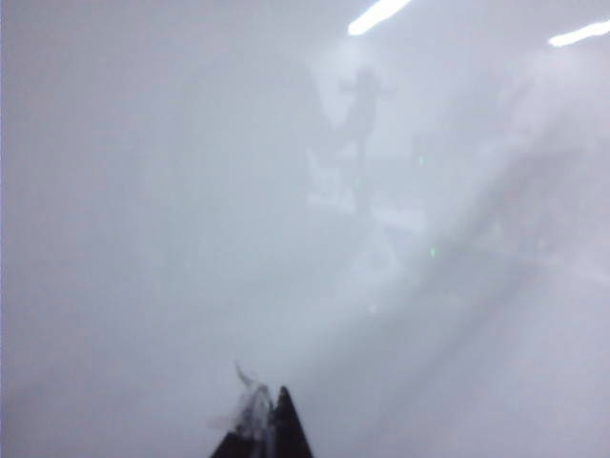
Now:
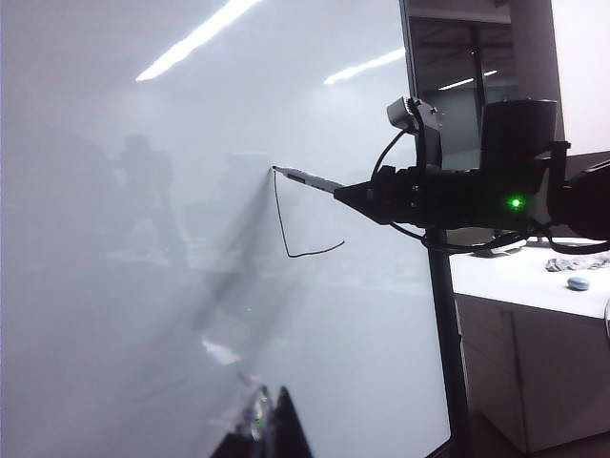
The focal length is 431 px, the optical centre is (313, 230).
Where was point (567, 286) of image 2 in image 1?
out of view
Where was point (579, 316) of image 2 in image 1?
out of view
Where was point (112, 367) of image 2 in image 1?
[317, 246]
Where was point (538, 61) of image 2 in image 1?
out of view
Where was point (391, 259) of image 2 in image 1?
out of view
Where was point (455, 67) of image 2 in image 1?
out of view
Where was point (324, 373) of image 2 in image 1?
[525, 326]
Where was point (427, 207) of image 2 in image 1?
moved
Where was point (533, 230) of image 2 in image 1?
moved
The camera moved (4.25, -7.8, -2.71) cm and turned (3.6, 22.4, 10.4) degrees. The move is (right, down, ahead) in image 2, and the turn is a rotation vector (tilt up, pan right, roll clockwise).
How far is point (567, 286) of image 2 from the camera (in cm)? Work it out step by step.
Same point in image 1: out of view, so can't triangulate
Depth by eye ~ 125.0 cm
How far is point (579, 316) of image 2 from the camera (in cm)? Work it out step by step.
Same point in image 1: out of view, so can't triangulate
Depth by eye ~ 105.1 cm
